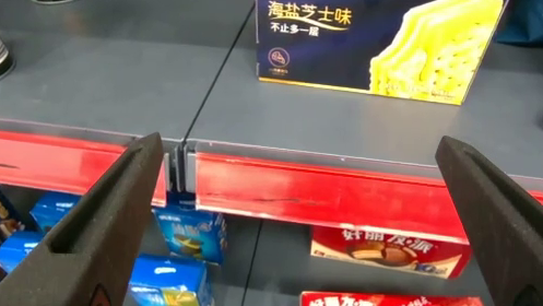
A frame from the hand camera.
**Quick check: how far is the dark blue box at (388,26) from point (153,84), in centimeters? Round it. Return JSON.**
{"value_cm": 19}

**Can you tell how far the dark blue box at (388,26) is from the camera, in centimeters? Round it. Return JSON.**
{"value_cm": 25}

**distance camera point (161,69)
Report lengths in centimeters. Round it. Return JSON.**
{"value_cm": 32}

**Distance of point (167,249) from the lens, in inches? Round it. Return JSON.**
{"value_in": 25}

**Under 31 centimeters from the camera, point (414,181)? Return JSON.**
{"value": true}

